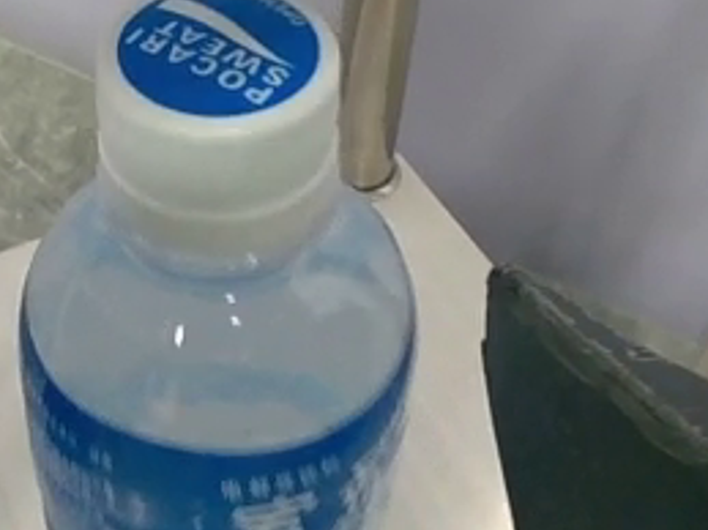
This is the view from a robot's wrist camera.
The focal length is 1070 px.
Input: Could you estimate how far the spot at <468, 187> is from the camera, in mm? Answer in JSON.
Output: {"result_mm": 502}
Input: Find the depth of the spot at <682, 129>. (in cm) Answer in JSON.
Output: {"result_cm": 42.5}
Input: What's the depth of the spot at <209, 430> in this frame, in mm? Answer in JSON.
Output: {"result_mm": 143}
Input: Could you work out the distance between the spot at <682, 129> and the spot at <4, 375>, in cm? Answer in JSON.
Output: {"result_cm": 26.8}
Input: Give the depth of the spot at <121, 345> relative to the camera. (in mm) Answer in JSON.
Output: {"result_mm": 141}
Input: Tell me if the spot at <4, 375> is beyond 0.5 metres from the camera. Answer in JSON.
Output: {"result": false}
